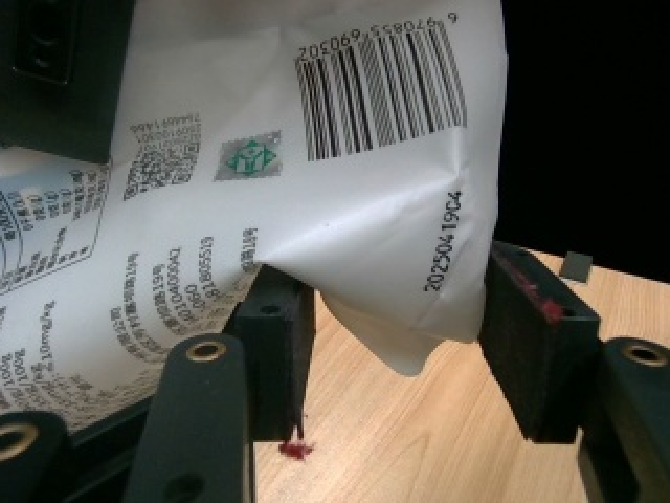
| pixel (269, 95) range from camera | 0.090 metres |
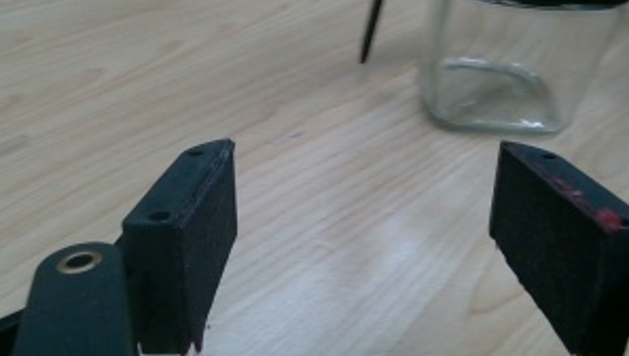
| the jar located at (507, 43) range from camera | 0.186 metres |
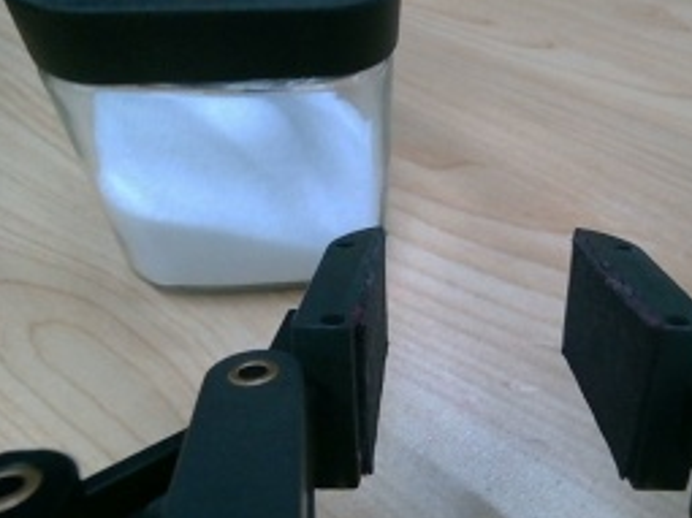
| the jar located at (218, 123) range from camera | 0.126 metres |
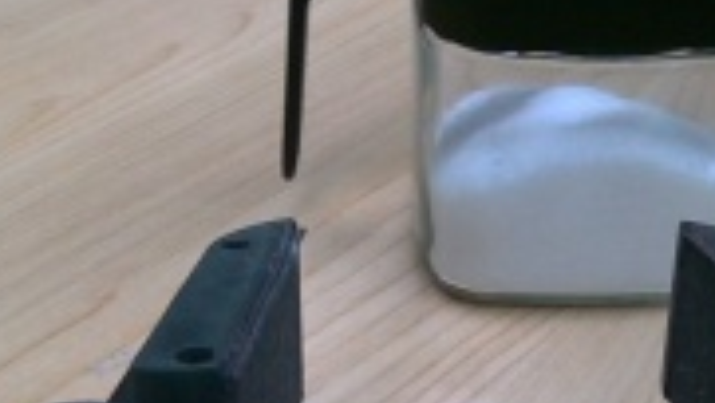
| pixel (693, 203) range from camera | 0.177 metres |
